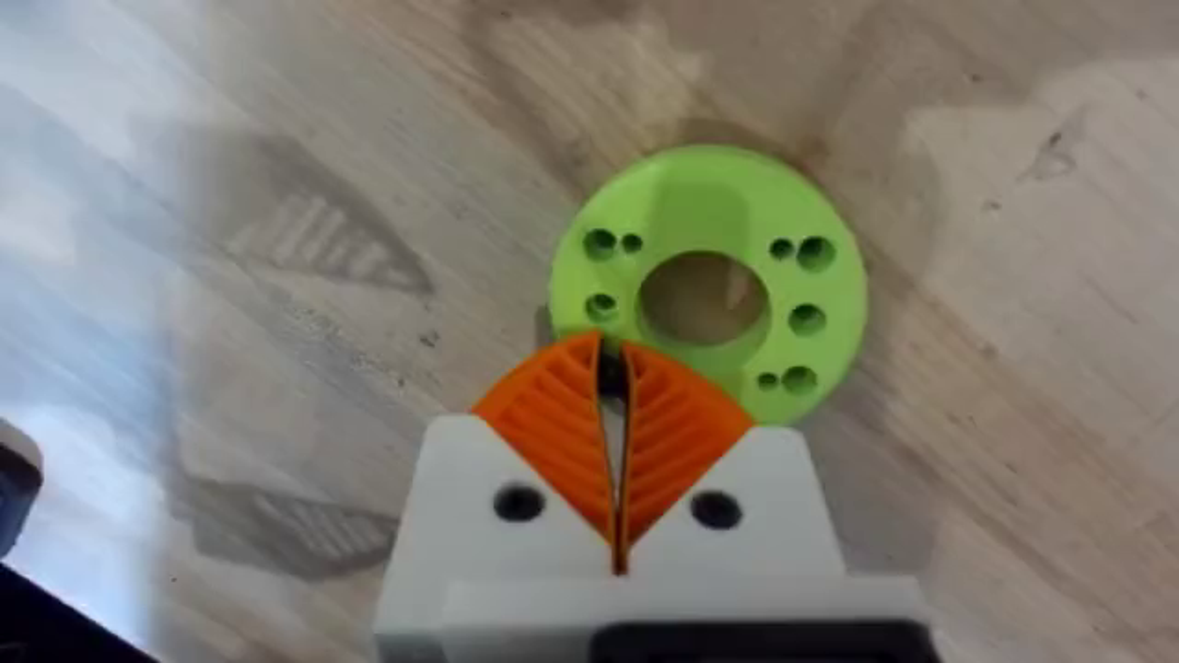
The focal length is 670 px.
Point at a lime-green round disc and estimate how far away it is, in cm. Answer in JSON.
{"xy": [713, 199], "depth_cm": 17.9}
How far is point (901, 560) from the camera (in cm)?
23.4
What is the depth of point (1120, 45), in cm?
16.6
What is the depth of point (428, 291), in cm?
22.2
